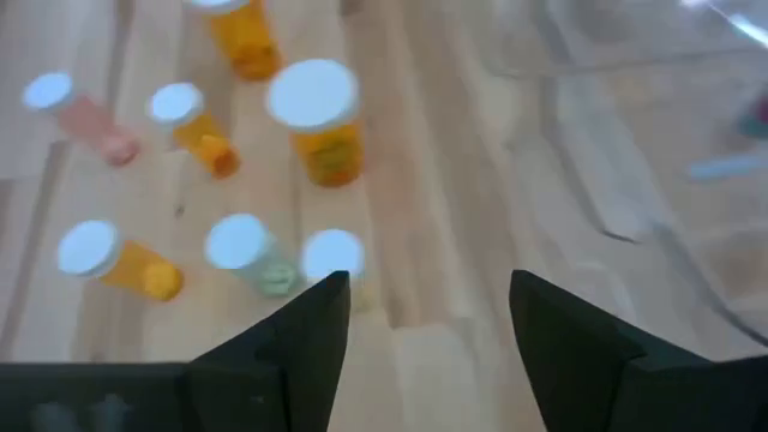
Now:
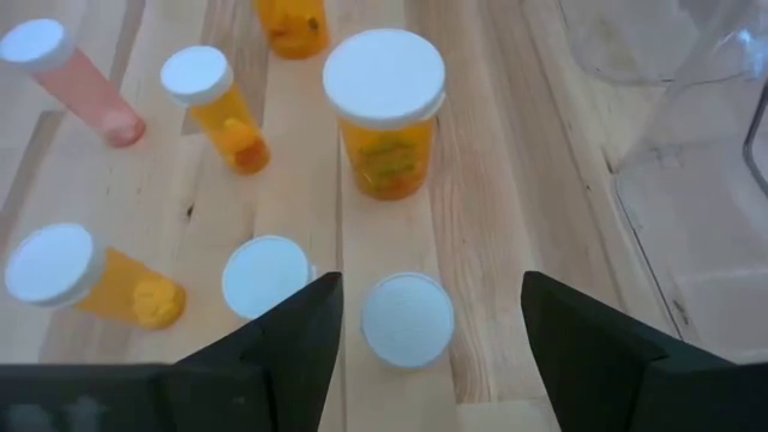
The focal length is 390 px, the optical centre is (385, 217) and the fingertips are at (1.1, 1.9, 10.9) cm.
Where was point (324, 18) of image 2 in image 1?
[275, 46]
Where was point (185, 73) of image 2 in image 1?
[167, 104]
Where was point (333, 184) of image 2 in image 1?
[289, 178]
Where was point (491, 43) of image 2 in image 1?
[413, 53]
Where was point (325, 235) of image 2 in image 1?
[287, 219]
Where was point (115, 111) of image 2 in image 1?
[113, 137]
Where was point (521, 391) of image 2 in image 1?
[440, 316]
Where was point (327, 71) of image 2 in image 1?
[272, 95]
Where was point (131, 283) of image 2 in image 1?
[143, 264]
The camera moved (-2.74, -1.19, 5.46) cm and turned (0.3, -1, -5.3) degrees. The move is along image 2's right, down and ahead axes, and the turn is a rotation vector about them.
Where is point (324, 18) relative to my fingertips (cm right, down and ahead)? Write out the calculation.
Match in image 1: (275, 46)
Lens distortion: small, but the parallax is too slight for a reliable depth
Depth ≈ 23.2 cm
Right of the camera ≈ -3.6 cm
Down from the camera ≈ -12.0 cm
From the fingertips = (right, down, depth) − fingertips = (-3.6, -12.0, 23.2) − (1.1, 1.9, 10.9) = (-4.7, -13.9, 12.3) cm
Is that point where the fingertips would close? no
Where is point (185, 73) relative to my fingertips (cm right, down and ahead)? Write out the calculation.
Match in image 1: (167, 104)
Lens distortion: small
With the camera's turn undone = (167, 104) rotated by (-0.3, 1, 5.3) degrees = (187, 88)
Shift in y = 88 − 73 = 15 px
Pixels from centre = 88 − 217 = -129 px
Depth = (focal length × move down − pixels from centre × move ahead) ÷ shift = (390 × (-1.19) − (-129) × 5.46) ÷ 15 = (-464.1 − (-704.34)) ÷ 15 = 240.24 ÷ 15 = 16.0 cm
Right of the camera = (x − centre x) × depth ÷ focal length = (185 − 385) × 16.0 ÷ 390 = -8.2 cm
Down from the camera = (y − centre y) × depth ÷ focal length = (73 − 217) × 16.0 ÷ 390 = -5.9 cm
From the fingertips = (right, down, depth) − fingertips = (-8.2, -5.9, 16.0) − (1.1, 1.9, 10.9) = (-9.3, -7.8, 5.1) cm
Is that point where the fingertips would close? no
